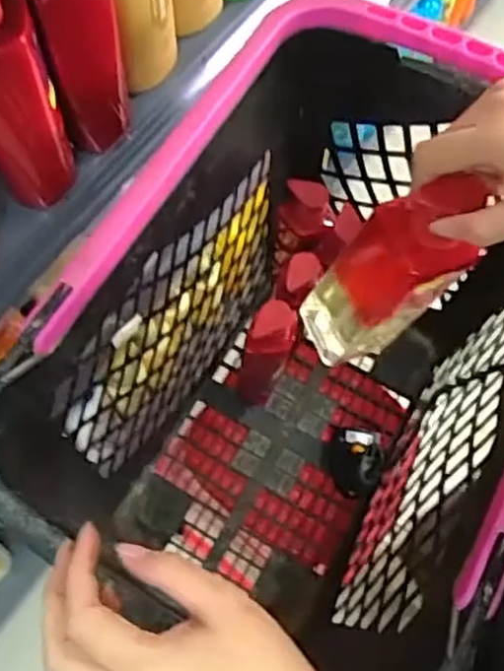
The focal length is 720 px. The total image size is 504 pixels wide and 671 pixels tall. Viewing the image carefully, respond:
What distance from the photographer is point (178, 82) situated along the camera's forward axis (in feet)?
2.54

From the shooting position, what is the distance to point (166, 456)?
0.94 m

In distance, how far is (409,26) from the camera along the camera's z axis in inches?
26.25

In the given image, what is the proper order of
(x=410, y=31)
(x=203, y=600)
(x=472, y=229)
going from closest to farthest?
1. (x=203, y=600)
2. (x=472, y=229)
3. (x=410, y=31)

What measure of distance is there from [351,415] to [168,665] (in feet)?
2.21

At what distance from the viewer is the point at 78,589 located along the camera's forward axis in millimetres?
360

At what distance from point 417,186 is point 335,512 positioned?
0.59 meters

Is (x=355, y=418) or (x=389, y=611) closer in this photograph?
(x=389, y=611)

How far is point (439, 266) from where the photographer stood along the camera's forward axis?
490 mm

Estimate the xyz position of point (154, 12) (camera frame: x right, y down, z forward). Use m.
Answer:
(-0.094, -0.313, 0.675)

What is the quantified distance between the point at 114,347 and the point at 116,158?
0.22 metres

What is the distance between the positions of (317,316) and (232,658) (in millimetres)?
344

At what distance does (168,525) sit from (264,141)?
1.606ft

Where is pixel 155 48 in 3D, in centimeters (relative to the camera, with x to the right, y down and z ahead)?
(-9.8, -29.2, 71.3)

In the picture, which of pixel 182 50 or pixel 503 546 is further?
pixel 182 50

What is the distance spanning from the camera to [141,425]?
0.80 m

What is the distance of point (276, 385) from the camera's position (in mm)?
985

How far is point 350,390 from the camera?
1.00 meters

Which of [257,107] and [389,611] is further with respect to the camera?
[257,107]

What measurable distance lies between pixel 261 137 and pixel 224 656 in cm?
59.8

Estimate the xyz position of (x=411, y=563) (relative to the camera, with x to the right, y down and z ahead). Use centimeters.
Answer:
(13.2, 18.9, 61.1)

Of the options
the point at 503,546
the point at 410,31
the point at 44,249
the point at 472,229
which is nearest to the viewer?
the point at 472,229

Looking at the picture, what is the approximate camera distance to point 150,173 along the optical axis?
0.61m
